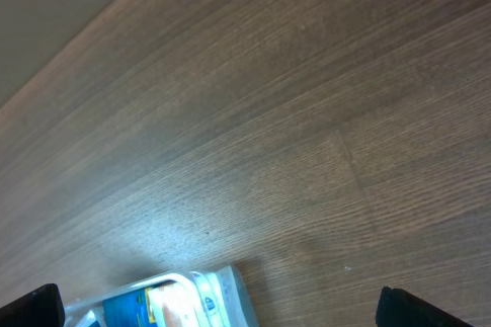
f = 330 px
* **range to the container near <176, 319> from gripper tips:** 23.1 centimeters
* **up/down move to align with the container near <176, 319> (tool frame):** 17.0 centimeters down
